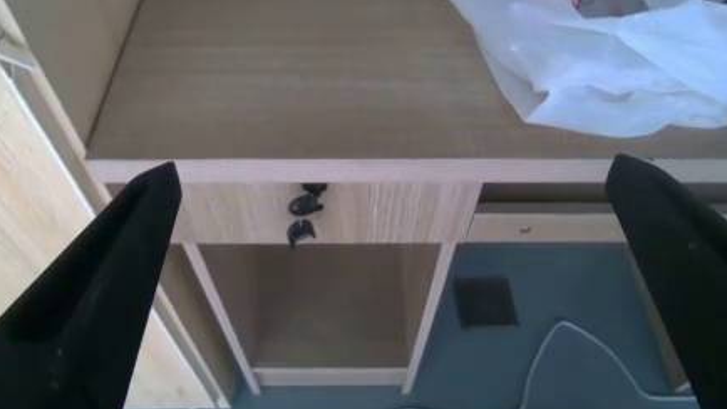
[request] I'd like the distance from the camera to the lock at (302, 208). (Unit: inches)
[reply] roughly 19.9 inches
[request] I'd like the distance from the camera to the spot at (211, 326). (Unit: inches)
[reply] roughly 34.1 inches
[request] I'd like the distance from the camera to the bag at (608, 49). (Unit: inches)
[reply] roughly 15.2 inches
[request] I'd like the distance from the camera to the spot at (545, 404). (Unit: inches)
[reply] roughly 42.6 inches
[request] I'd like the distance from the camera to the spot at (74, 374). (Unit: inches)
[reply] roughly 3.0 inches
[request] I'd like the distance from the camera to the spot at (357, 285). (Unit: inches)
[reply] roughly 43.1 inches
